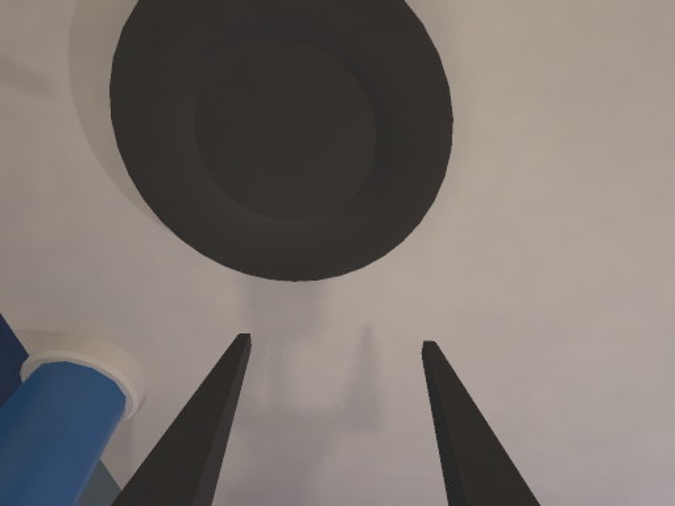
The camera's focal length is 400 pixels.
[INFO] depth at the surface at (x=152, y=228) (millimeters): 254
[INFO] measured depth of the surface at (x=141, y=95) (millimeters): 197
[INFO] depth separation the surface at (x=406, y=79) to the surface at (x=674, y=162) (millimeters): 28
[INFO] the plate at (x=282, y=128) vs the surface at (x=617, y=361) nearer camera: plate at (x=282, y=128)
[INFO] farther item, the surface at (x=321, y=497) vs the surface at (x=400, y=430): surface at (x=321, y=497)
[INFO] range the plate at (x=282, y=128) to the surface at (x=406, y=79) (millimeters): 67
